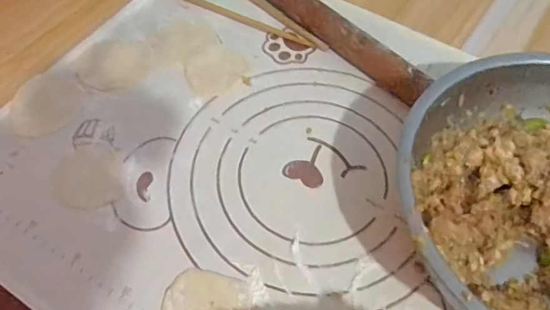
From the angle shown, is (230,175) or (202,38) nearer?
(230,175)

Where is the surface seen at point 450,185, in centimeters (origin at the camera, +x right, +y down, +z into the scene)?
(13.9, 2.4, 38.8)

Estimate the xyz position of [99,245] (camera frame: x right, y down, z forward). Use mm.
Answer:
(-133, 69, 370)

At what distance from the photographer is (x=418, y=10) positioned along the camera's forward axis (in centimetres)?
52.1

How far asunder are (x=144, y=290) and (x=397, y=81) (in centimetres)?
27.4

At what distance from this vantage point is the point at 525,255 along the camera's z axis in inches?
14.52

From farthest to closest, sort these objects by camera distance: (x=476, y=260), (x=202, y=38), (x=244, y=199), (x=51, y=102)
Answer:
1. (x=202, y=38)
2. (x=51, y=102)
3. (x=244, y=199)
4. (x=476, y=260)

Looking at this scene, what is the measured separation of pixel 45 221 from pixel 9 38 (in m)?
0.218

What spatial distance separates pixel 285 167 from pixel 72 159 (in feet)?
0.584

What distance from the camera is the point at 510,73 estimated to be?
0.381 m

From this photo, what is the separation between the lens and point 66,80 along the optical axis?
1.490 ft

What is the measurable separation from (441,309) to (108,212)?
25.9 centimetres

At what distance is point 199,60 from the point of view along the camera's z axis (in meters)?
0.474

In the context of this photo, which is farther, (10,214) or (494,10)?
(494,10)

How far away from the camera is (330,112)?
1.442 ft

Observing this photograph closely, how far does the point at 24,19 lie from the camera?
0.506 m

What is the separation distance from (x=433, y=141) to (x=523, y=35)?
205mm

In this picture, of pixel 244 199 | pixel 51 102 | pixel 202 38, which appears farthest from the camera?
pixel 202 38

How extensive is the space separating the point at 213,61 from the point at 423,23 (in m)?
0.221

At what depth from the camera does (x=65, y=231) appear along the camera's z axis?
1.232 feet

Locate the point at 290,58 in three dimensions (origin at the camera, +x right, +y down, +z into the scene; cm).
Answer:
(1.5, -9.3, 47.5)

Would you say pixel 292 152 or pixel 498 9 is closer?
pixel 292 152

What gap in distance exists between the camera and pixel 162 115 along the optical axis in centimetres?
43.5
